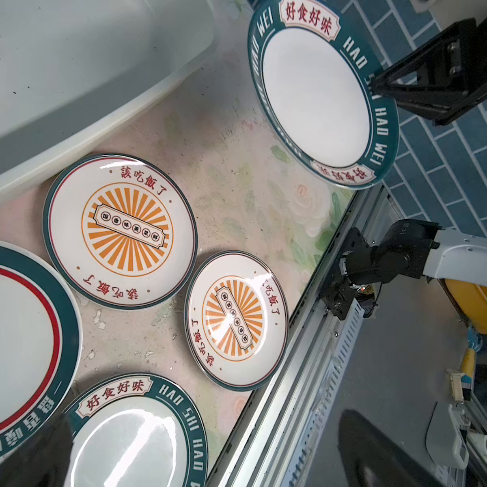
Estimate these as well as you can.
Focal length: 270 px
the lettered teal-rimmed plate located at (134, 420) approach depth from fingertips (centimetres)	13.5
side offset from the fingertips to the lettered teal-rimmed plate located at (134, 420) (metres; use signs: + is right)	-0.072
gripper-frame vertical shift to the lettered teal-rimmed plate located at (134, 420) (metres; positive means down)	0.185
